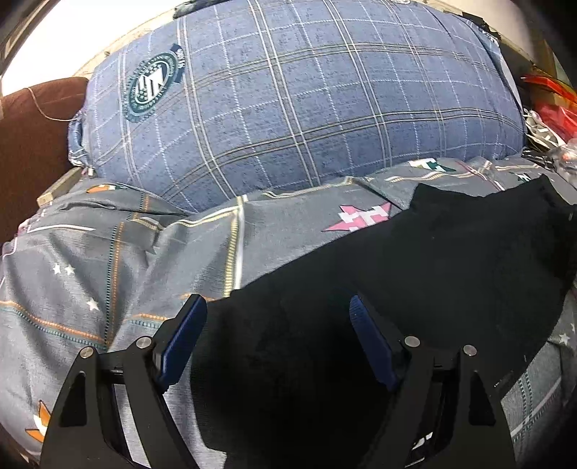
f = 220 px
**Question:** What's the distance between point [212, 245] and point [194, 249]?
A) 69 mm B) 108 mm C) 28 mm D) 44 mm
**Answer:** D) 44 mm

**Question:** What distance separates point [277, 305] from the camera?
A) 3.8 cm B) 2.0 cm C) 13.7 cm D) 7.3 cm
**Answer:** C) 13.7 cm

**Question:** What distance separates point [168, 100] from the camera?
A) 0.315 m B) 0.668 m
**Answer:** A) 0.315 m

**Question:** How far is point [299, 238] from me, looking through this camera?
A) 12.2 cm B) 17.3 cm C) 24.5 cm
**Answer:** C) 24.5 cm

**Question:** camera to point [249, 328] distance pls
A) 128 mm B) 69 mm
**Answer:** A) 128 mm

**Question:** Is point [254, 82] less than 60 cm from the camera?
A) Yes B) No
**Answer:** A) Yes

